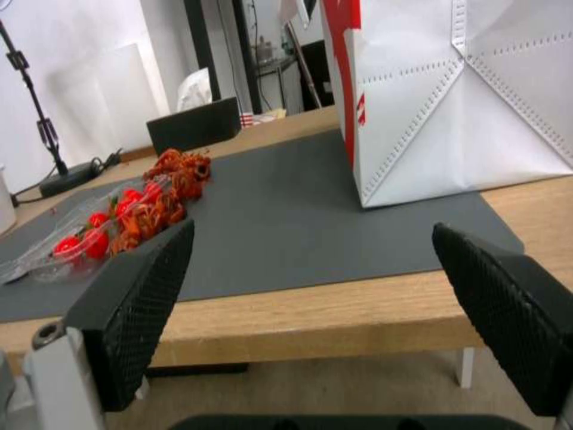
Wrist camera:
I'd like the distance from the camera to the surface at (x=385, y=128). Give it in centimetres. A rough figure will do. The distance from the camera to the surface at (x=385, y=128) is 27 centimetres.
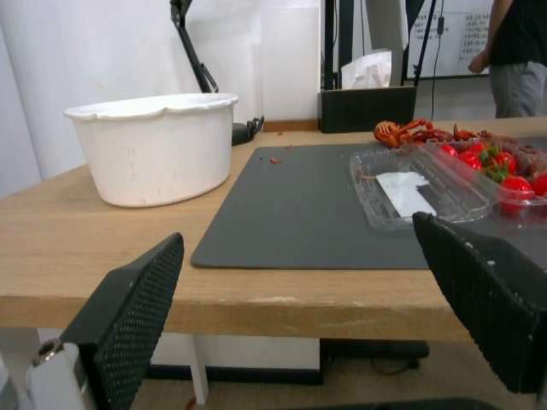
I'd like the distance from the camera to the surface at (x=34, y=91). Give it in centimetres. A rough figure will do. The distance from the camera to the surface at (x=34, y=91) is 87 centimetres.
